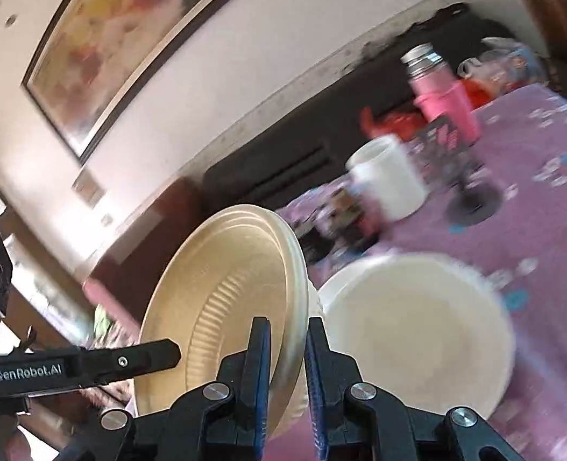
> does point x=547, y=228 exceed 60 cm in distance from the camera
No
> depth of point x=227, y=409
7.4 cm
> For this image, determine the depth of point x=44, y=91.
198.1 cm
> Compare the depth of point x=200, y=276 and point x=408, y=229. Which is farther?
Point x=408, y=229
> What's nearer the camera in this picture, point x=135, y=330 or point x=52, y=407?
Point x=52, y=407
> Can you measure point x=52, y=407 to point x=135, y=330?
69.2 cm
